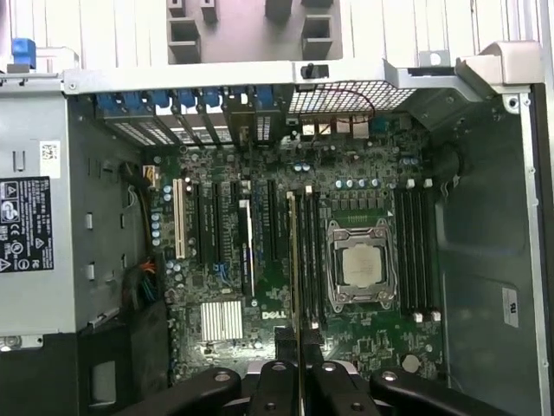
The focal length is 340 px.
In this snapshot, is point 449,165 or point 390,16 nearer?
point 449,165

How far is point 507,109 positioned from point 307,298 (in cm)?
25.5

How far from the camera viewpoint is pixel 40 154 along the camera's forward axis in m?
0.23

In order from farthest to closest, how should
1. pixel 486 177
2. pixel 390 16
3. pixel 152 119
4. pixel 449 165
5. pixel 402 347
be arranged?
pixel 390 16 → pixel 402 347 → pixel 449 165 → pixel 486 177 → pixel 152 119

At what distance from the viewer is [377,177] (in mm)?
391

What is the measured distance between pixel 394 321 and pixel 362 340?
0.139ft

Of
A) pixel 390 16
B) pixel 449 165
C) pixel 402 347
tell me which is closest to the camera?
pixel 449 165

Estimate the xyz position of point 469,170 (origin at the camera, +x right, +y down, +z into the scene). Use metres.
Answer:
(0.186, -0.040, 0.328)

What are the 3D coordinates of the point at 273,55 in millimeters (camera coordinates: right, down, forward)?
(-3, -186, 404)

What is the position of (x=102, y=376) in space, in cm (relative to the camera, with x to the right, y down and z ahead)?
(-12.6, 11.9, 24.5)

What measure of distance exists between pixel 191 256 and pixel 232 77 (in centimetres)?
21.1

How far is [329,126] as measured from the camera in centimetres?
37.4

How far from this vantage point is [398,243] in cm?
38.8

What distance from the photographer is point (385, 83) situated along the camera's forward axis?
0.812 feet

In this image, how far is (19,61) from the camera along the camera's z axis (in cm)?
23.7

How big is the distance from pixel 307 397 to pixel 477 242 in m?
0.27

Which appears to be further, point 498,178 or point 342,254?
point 342,254

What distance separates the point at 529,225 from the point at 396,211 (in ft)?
0.50

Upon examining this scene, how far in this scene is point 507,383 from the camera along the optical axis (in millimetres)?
281

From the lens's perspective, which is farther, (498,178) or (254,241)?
(254,241)

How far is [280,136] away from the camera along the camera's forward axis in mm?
378

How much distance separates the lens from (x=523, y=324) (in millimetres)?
260

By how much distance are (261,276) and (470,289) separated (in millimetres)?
213
